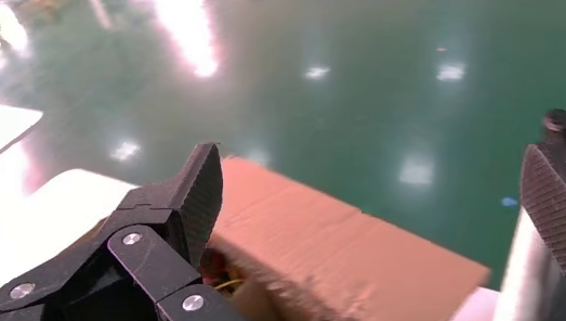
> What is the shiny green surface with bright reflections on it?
The floor.
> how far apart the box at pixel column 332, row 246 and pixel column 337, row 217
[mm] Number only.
49
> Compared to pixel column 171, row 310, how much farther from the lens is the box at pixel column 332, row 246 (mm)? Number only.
411
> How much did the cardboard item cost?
Can't tell from the photo.
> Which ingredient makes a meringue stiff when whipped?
Egg whites.
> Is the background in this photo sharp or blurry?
The background is rather blurry.
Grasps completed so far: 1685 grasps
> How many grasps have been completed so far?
1685 grasps
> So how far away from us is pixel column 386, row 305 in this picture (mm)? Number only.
423
